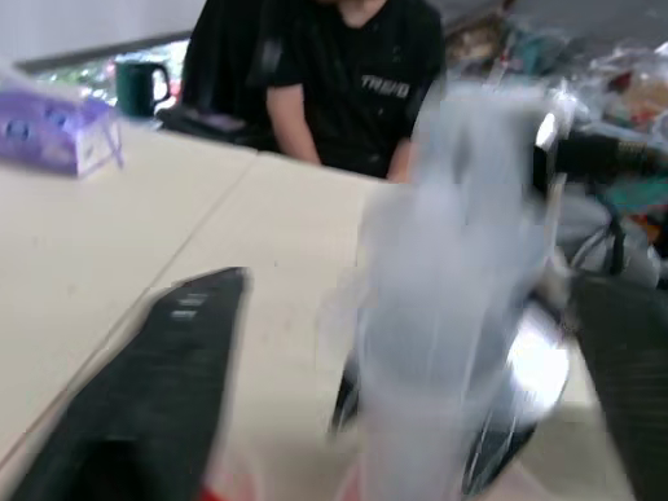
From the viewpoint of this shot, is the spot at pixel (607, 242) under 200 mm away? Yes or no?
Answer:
no
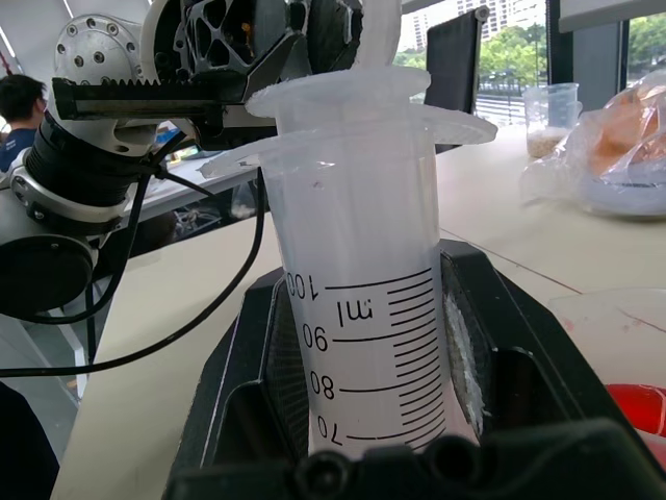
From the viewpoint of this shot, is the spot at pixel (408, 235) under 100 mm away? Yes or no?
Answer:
yes
